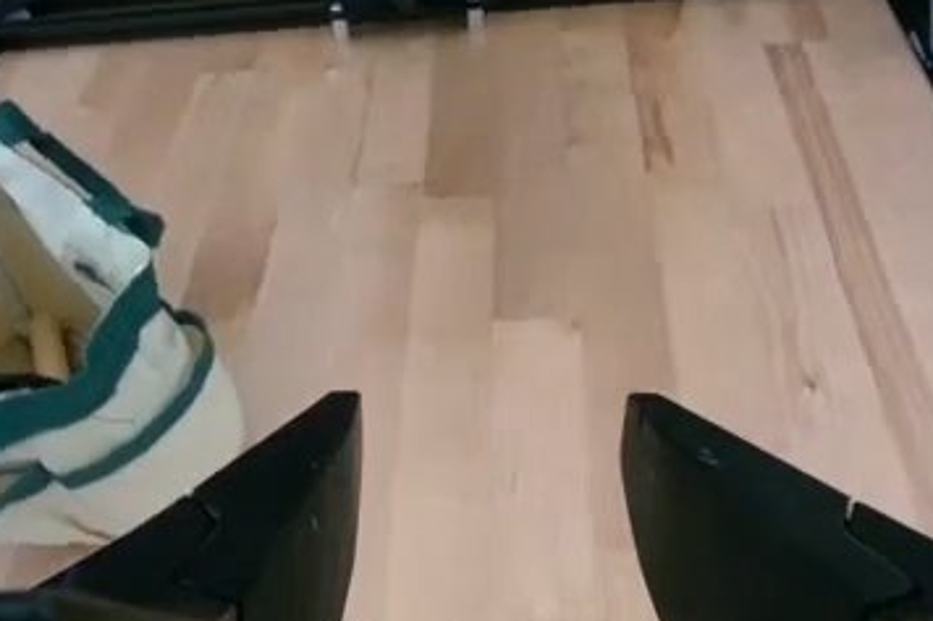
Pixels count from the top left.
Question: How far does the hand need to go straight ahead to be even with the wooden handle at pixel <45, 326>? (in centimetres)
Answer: The wooden handle at pixel <45, 326>: 27.8 centimetres.

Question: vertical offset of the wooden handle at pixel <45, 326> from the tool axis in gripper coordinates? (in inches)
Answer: You'd move 4.1 inches down.

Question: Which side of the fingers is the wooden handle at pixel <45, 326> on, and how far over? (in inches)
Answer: 7.3 inches left or so.

